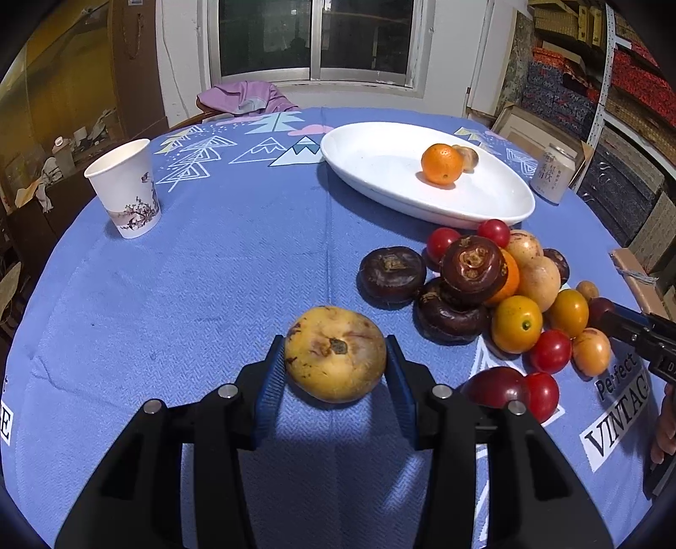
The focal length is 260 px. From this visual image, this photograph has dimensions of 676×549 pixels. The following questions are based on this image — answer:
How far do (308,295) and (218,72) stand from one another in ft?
4.889

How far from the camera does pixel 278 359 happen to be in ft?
0.337

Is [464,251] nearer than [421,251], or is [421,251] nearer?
[464,251]

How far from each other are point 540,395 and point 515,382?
2.8 cm

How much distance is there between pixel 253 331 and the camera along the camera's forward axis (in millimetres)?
146

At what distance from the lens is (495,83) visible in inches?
38.51

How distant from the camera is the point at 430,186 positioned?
0.853 feet

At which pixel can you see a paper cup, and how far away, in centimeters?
(126, 190), 16.6 centimeters

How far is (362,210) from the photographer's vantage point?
232 millimetres

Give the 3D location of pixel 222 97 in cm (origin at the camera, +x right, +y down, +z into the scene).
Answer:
(-45.0, -73.1, 79.3)

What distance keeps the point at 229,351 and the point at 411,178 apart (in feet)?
0.824

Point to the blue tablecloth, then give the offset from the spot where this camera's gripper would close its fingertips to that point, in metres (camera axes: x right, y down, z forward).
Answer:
[211, 295], offset (-0.083, -0.023, 0.031)

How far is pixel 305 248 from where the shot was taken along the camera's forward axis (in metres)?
0.195

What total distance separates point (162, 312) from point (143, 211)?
11.6 cm

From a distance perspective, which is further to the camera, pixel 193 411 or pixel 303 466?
pixel 303 466

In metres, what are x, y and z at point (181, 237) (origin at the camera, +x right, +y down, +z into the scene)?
(-0.136, -0.037, 0.201)

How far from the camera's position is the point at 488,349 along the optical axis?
0.470 feet

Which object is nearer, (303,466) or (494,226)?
(303,466)

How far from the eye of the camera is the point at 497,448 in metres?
0.054
